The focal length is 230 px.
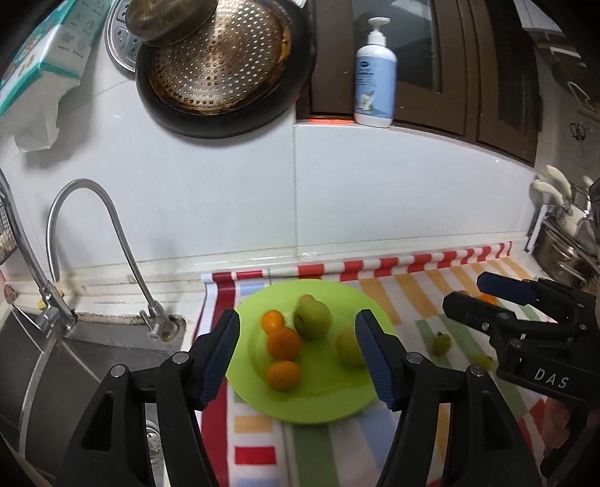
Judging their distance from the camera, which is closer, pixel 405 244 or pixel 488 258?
pixel 405 244

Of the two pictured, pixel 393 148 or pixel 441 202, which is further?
pixel 441 202

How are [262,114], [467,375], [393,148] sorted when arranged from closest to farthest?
[467,375]
[262,114]
[393,148]

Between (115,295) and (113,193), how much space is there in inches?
8.12

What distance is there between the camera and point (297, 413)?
0.630ft

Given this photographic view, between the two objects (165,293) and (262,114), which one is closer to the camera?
(262,114)

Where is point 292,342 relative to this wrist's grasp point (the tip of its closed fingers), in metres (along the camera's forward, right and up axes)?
(0.116, -0.005, -0.064)

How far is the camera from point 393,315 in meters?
0.32

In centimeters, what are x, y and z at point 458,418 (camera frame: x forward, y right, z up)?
(4.8, 5.5, -5.5)

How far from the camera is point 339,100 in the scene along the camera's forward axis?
306 millimetres

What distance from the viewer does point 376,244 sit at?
1.259 ft

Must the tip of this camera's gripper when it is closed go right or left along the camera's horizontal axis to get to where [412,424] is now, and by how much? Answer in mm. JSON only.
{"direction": "right", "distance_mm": 32}

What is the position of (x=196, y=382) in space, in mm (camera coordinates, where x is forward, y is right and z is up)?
(65, -35, -44)

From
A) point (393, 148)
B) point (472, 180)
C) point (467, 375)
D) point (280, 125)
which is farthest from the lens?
point (472, 180)

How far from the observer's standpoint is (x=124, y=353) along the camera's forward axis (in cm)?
26.6

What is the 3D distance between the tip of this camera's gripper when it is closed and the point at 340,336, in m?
0.14

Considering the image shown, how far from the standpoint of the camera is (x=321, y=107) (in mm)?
311

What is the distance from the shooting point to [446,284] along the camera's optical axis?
14.44 inches

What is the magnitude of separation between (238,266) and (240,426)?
0.784ft

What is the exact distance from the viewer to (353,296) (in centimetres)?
33.1

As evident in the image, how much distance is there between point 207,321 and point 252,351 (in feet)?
0.30

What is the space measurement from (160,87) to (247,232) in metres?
0.24

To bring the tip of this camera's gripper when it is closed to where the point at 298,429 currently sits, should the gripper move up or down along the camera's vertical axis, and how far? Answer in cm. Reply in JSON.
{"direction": "down", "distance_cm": 14.2}

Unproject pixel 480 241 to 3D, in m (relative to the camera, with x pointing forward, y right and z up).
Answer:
(0.411, 0.428, 0.030)

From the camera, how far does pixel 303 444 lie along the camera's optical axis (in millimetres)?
170

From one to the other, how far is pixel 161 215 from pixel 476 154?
0.56 meters

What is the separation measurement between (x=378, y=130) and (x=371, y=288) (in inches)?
9.81
